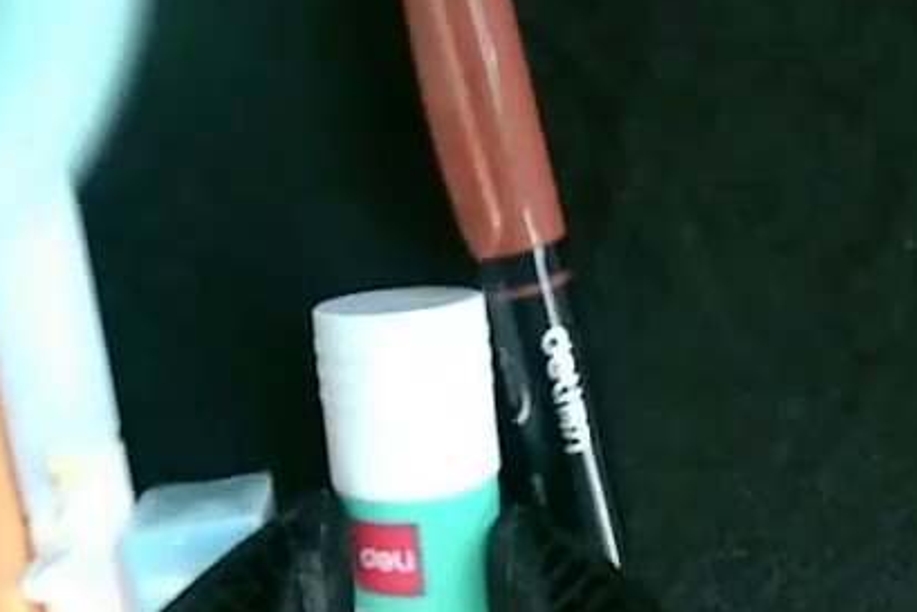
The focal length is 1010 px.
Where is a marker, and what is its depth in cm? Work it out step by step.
Pixel: (474, 75)
Edge pixels: (461, 226), (560, 205)
Apparent size = sqrt((560 - 461)^2 + (226 - 205)^2) = 101 px
Actual size ≈ 1.2 cm
Depth = focal length * actual size / apparent size = 1010 * 1.2 / 101 = 12.0 cm
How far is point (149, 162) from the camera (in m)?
0.125
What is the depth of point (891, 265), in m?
0.131
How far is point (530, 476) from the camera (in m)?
0.138
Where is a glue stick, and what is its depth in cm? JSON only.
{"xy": [404, 355], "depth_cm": 12.2}
